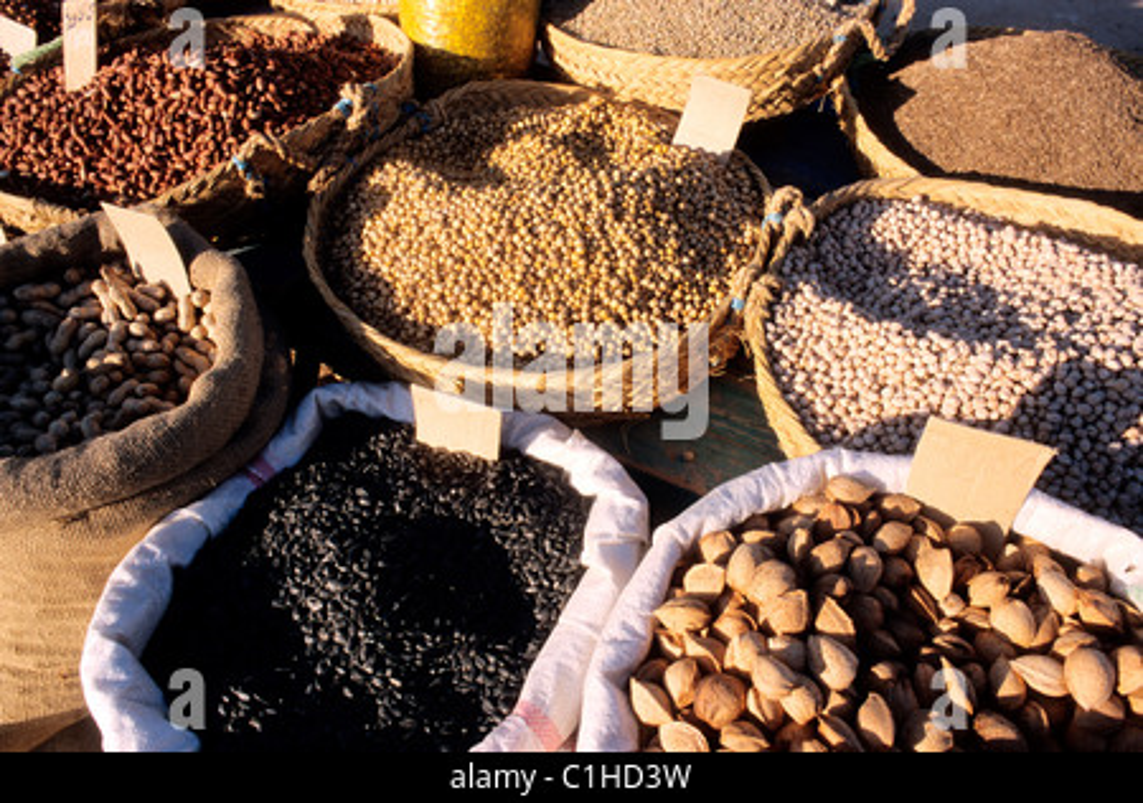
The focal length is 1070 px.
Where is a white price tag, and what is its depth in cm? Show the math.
Position in the image: (715, 115)
Opposite edges: (699, 148), (727, 85)
Apparent size = sqrt((727 - 699)**2 + (148 - 85)**2) = 69 px
Physical size ~ 6.9 cm
Distance = focal length * physical size / apparent size = 1070 * 6.9 / 69 = 107.0 cm
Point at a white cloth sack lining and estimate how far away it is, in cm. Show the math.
Position in the image: (209, 517)
Opposite edges: (92, 618), (646, 537)
Apparent size = sqrt((646 - 92)**2 + (618 - 537)**2) = 560 px
Physical size ~ 40.8 cm
Distance = focal length * physical size / apparent size = 1070 * 40.8 / 560 = 78.0 cm
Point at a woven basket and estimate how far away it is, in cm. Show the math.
Position in the image: (504, 377)
Opposite edges: (316, 199), (727, 357)
Apparent size = sqrt((727 - 316)**2 + (357 - 199)**2) = 440 px
Physical size ~ 38.8 cm
Distance = focal length * physical size / apparent size = 1070 * 38.8 / 440 = 94.4 cm
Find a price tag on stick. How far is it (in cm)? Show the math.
Position in the image: (976, 476)
Opposite edges: (913, 463), (1035, 486)
Apparent size = sqrt((1035 - 913)**2 + (486 - 463)**2) = 124 px
Physical size ~ 8.6 cm
Distance = focal length * physical size / apparent size = 1070 * 8.6 / 124 = 74.2 cm
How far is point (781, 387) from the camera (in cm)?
89.4
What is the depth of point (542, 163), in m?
1.048
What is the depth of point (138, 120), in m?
1.053
